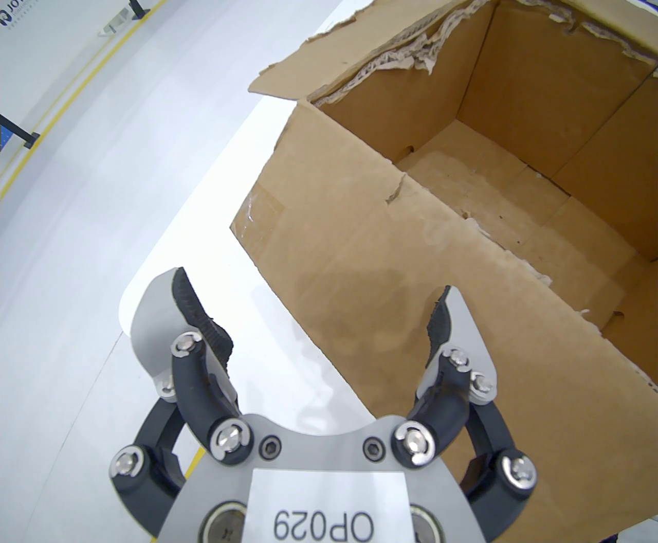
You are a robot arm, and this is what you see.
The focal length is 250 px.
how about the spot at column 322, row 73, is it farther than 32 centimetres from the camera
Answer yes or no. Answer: no
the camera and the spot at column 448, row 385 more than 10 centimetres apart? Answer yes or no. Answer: no
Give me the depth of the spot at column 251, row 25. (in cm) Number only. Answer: 156.0
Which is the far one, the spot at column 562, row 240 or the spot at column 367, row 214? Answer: spot at column 562, row 240
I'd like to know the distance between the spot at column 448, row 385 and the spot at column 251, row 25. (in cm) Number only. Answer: 234.0
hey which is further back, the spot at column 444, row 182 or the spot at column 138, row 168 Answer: spot at column 138, row 168
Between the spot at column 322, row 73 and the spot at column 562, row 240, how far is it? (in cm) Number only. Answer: 29.7
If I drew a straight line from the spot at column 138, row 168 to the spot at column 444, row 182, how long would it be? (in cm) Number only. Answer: 163.9
